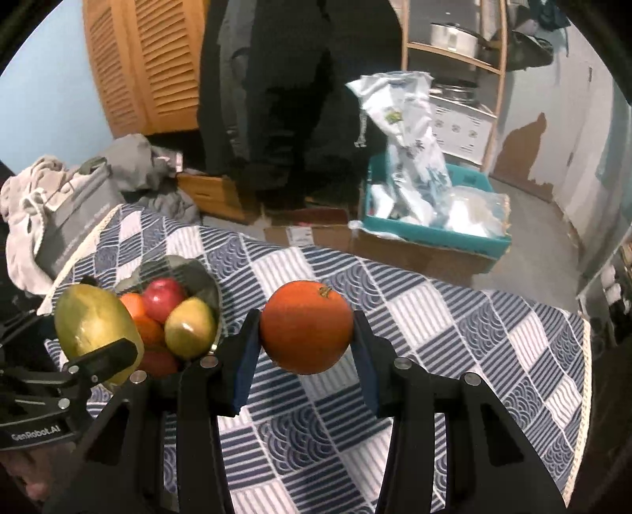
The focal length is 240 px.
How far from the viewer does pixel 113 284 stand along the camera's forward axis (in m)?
0.384

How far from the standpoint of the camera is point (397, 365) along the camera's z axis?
71mm

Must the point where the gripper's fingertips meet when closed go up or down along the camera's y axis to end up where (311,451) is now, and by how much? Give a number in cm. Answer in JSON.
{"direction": "down", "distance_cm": 18.1}

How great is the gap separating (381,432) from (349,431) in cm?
4.0

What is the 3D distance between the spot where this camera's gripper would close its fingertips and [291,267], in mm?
226

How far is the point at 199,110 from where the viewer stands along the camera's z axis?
1.804ft

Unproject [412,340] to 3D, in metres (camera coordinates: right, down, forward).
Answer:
(0.143, 0.113, 0.291)

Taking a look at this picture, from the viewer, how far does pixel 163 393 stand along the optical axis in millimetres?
61

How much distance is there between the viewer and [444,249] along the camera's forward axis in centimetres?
45.4

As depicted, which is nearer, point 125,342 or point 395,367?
point 395,367

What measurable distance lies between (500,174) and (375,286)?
158.4 centimetres

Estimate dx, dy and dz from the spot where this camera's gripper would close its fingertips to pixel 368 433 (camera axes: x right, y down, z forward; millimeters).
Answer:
(72, 170, 92)

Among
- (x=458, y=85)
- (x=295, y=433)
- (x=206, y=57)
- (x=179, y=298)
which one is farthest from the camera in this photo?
(x=458, y=85)

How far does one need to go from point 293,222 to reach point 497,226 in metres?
0.605

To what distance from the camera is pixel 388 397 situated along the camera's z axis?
2.41 inches

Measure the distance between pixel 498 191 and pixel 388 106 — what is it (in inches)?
50.46

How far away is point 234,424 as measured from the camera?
21.6 centimetres

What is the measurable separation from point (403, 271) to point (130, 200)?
93.9cm

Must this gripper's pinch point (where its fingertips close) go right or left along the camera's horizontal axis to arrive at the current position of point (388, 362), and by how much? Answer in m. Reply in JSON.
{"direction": "right", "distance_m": 0.028}

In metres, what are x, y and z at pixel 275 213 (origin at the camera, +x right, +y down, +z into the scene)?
(-0.107, -0.150, 0.856)

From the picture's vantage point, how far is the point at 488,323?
0.278 m

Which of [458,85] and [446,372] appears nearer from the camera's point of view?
[446,372]

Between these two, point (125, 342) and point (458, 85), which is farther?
point (458, 85)

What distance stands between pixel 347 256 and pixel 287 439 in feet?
0.865

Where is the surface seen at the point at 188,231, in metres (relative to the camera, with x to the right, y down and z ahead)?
(-0.221, -0.046, 0.421)

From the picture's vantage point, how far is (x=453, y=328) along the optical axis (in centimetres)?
28.9

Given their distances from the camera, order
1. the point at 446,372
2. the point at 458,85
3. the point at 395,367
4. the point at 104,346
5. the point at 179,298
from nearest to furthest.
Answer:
the point at 395,367
the point at 104,346
the point at 446,372
the point at 179,298
the point at 458,85
